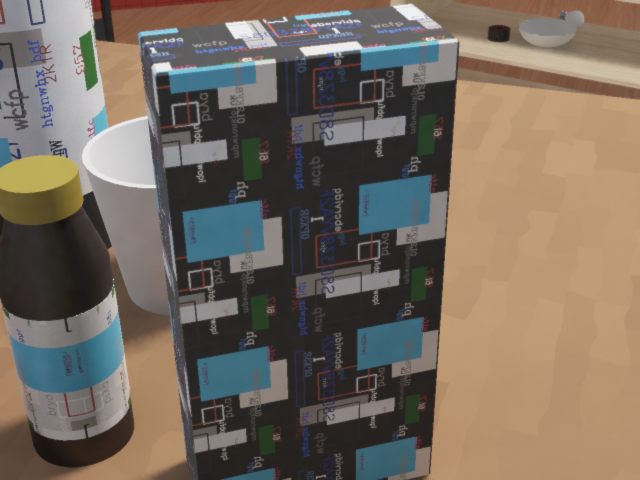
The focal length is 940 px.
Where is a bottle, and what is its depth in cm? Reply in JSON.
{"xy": [62, 315], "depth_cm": 35.0}
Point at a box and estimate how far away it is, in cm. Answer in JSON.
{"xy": [304, 237], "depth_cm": 30.7}
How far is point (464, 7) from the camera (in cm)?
211.2
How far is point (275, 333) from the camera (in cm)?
32.3
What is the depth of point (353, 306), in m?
0.327
